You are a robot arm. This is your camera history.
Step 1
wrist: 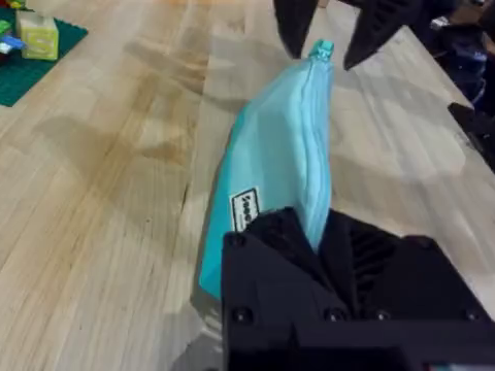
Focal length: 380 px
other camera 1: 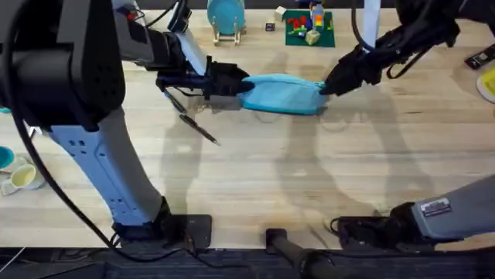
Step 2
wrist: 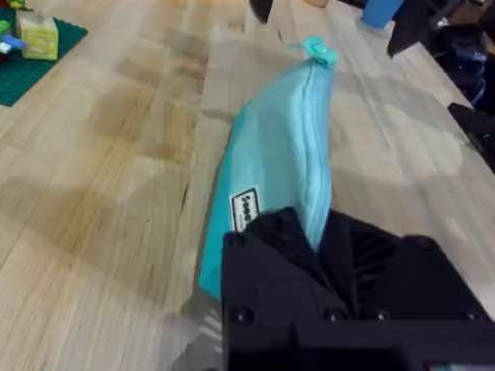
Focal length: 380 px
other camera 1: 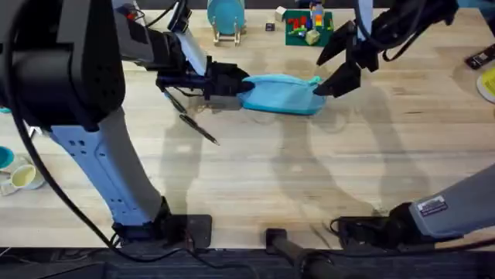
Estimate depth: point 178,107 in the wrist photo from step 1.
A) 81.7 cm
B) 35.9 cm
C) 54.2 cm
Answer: B
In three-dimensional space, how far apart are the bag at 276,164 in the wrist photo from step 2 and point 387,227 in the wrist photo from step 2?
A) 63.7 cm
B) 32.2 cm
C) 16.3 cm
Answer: C
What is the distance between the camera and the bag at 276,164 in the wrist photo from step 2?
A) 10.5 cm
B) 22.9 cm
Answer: B
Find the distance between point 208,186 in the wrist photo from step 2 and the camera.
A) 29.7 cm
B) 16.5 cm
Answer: A
